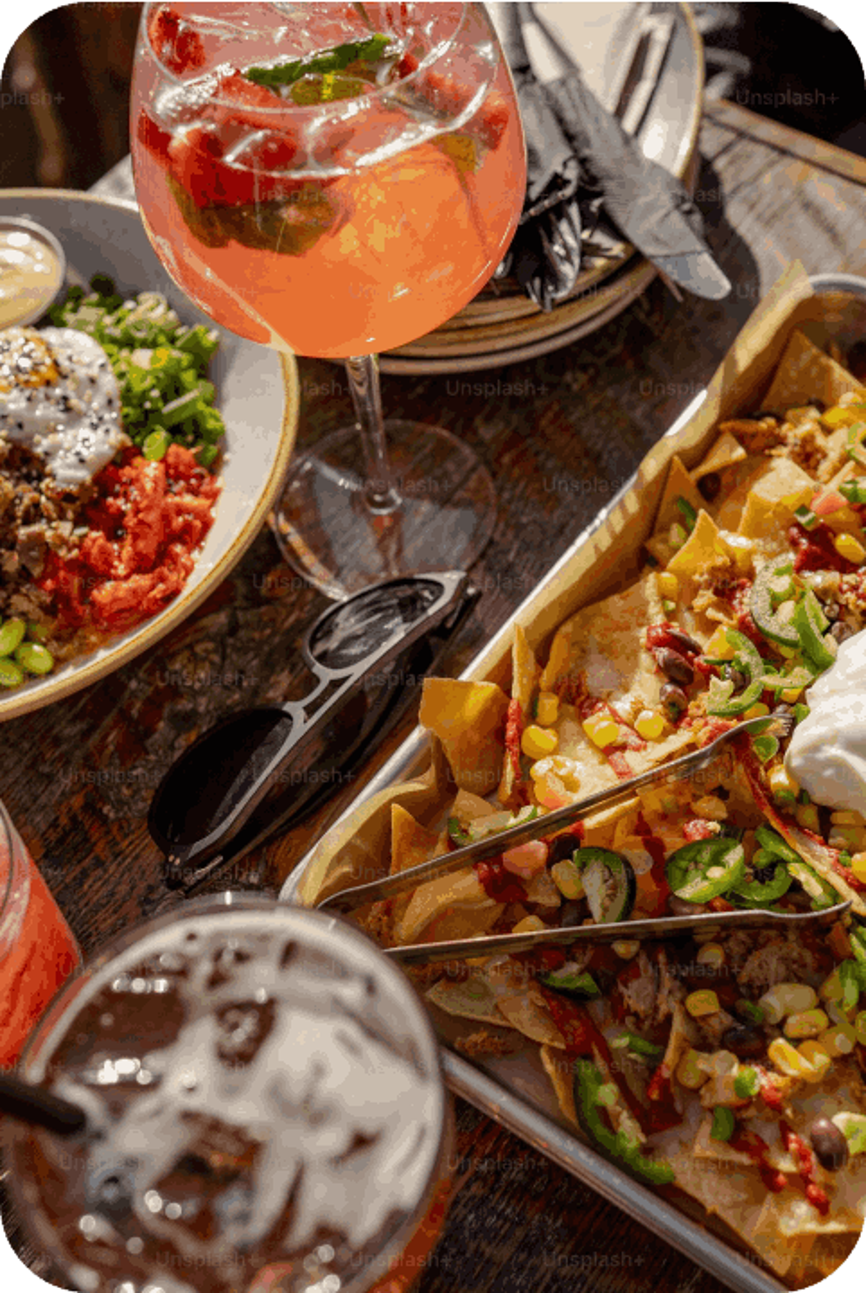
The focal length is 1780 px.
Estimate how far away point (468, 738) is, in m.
0.56
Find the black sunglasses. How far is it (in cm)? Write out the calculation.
Location: (309, 729)
Edges: (166, 865), (464, 574)
Span in pixels = √((464 − 166)² + (865 − 574)²) = 417 px
Physical span ≈ 13.8 cm
Depth = focal length × physical span ÷ span in pixels = 1780 × 13.8 ÷ 417 = 58.9 cm
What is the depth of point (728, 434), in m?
0.62
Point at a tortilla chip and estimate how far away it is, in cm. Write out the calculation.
Location: (523, 700)
Edges: (511, 808), (520, 626)
Span in pixels = √((520 − 511)² + (808 − 626)²) = 182 px
Physical span ≈ 5.8 cm
Depth = focal length × physical span ÷ span in pixels = 1780 × 5.8 ÷ 182 = 56.7 cm
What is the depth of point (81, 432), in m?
0.63
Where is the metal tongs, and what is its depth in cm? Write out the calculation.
Location: (554, 826)
Edges: (320, 909), (848, 905)
Span in pixels = √((848 − 320)² + (909 − 905)²) = 528 px
Physical span ≈ 15.8 cm
Depth = focal length × physical span ÷ span in pixels = 1780 × 15.8 ÷ 528 = 53.3 cm
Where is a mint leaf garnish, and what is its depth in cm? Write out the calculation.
Location: (320, 62)
Edges: (248, 80), (388, 44)
Span in pixels = √((388 − 248)² + (80 − 44)²) = 145 px
Physical span ≈ 4.3 cm
Depth = focal length × physical span ÷ span in pixels = 1780 × 4.3 ÷ 145 = 52.8 cm
